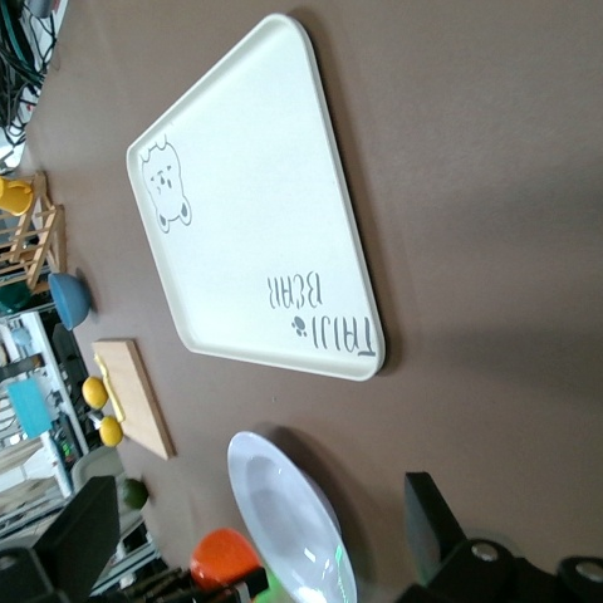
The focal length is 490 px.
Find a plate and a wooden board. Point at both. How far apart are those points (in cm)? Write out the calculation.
Plate: at (287, 518), depth ≈ 56.6 cm
Wooden board: at (145, 426), depth ≈ 98.6 cm
Gap in the image plane ≈ 29.5 cm
Depth gap = 98.6 - 56.6 = 42.0 cm
Distance = √(gap in the image plane² + depth gap²) = √(29.5² + 42.0²) = 51.3 cm
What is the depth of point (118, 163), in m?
0.678
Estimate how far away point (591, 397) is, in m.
0.243
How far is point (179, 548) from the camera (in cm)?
118.6
